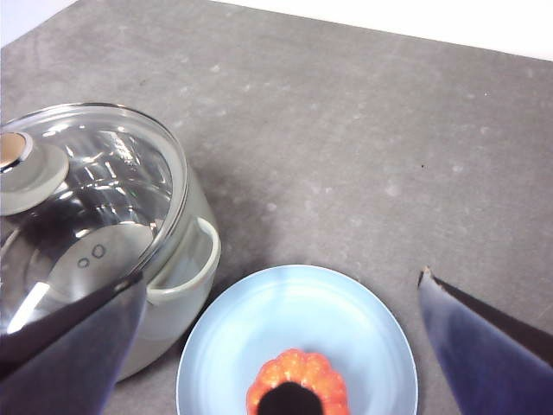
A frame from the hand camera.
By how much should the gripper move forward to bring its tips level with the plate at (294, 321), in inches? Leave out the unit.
7.7

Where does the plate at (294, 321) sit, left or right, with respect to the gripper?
right

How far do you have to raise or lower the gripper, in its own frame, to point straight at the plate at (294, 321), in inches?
down: 6.6

